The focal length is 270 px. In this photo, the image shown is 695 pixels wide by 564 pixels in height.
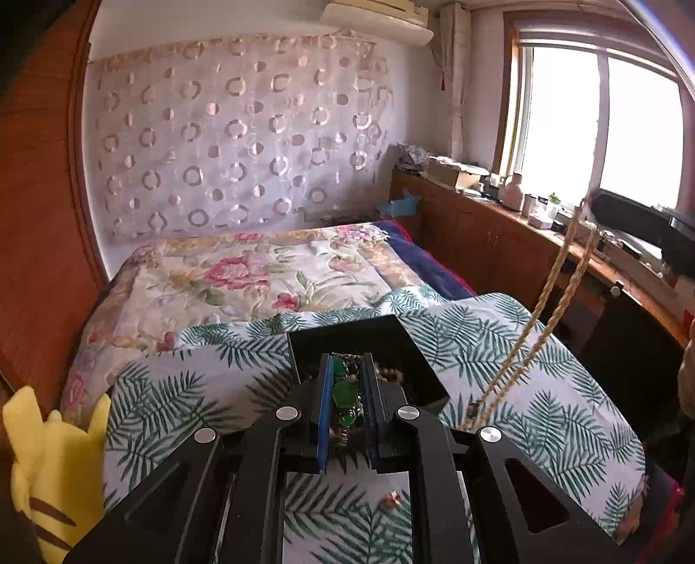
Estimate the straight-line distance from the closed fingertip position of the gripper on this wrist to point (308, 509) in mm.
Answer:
160

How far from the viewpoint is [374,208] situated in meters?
2.197

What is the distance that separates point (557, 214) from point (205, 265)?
1.946 metres

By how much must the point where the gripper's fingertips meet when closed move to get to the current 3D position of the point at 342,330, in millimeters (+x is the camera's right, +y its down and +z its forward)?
(-4, 4, 165)

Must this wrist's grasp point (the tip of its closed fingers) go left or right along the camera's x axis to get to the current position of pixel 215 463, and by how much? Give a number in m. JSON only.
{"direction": "left", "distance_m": 0.035}

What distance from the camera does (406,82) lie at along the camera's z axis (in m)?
1.657

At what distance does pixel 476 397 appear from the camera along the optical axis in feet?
0.926

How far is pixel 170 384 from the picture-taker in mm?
258

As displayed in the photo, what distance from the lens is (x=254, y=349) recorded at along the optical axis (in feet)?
1.055

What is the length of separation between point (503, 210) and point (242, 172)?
1.747m

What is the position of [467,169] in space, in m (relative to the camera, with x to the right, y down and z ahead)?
(0.804, -0.847, 1.517)

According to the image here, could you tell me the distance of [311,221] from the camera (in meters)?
2.099

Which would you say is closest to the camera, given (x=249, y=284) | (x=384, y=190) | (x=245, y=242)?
(x=249, y=284)

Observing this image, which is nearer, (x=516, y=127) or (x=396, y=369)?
(x=396, y=369)

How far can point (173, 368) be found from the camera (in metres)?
0.277

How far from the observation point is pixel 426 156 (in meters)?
1.804

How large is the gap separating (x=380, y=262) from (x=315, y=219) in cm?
113.4

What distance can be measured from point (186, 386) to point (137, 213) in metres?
1.927

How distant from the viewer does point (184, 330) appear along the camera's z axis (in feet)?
2.000

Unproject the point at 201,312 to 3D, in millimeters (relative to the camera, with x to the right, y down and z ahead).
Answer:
(-471, 53, 772)

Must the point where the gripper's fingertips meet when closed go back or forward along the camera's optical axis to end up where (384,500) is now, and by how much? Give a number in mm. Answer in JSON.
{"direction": "forward", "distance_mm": 55}

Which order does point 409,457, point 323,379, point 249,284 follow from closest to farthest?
point 409,457 < point 323,379 < point 249,284

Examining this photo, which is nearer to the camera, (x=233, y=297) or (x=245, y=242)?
(x=233, y=297)

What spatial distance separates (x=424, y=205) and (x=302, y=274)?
1.248 meters

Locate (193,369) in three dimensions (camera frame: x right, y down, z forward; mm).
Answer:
(-190, 92, 282)

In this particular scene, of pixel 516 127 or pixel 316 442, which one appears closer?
pixel 316 442

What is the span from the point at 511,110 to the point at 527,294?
53.58 inches
